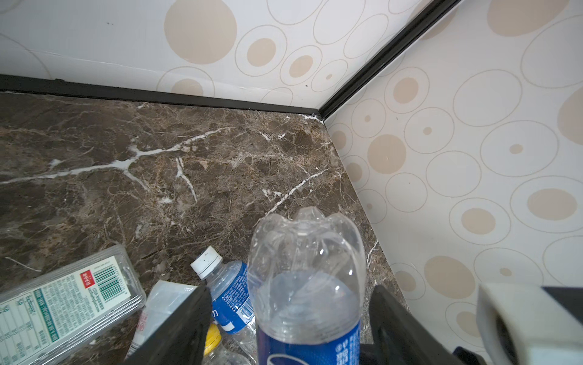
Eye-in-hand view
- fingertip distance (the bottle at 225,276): 0.172m
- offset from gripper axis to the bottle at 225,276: 0.074m to the left and 0.113m down
